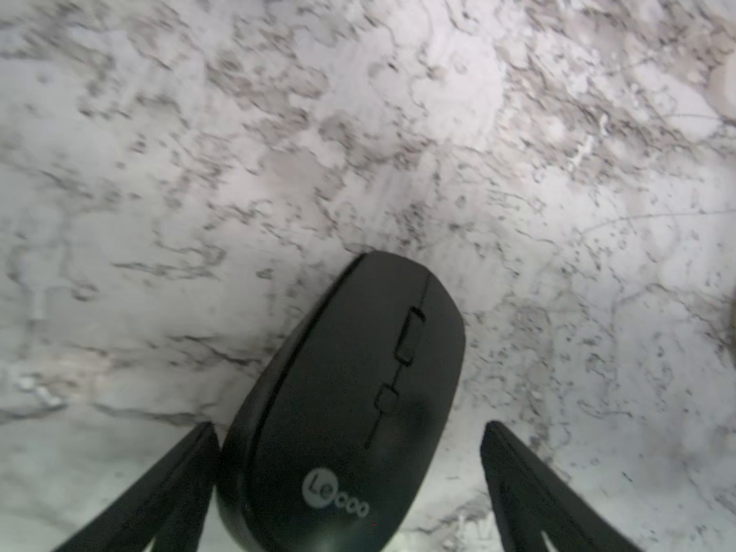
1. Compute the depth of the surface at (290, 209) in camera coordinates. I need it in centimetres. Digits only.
11.1
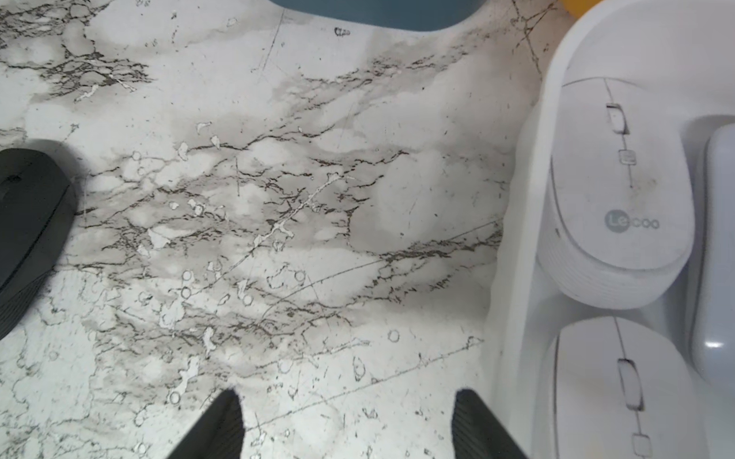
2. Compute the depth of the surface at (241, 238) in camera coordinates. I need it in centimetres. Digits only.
20.2
